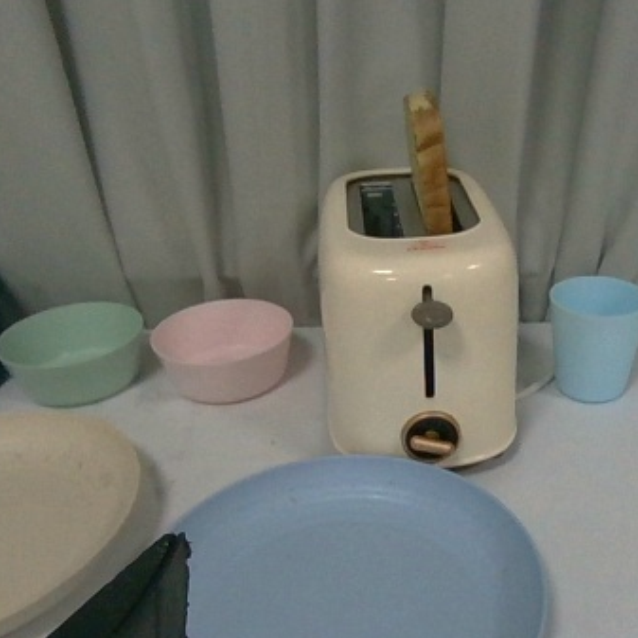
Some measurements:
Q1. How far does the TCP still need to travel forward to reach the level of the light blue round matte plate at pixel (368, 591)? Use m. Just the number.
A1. 0.235

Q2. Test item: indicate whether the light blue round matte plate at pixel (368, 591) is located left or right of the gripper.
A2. left

